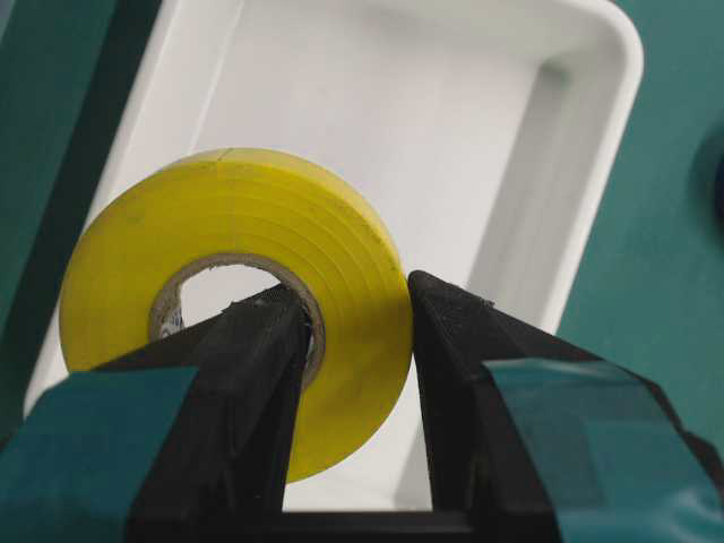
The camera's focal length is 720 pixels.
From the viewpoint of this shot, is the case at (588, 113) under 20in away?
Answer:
Yes.
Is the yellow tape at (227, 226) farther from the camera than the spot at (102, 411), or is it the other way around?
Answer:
yellow tape at (227, 226)
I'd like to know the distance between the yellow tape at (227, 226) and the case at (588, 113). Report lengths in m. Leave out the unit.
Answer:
0.270
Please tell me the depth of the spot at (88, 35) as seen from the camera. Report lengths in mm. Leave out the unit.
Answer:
376
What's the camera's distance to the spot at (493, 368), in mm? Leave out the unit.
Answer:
99
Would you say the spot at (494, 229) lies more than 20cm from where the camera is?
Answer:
Yes.
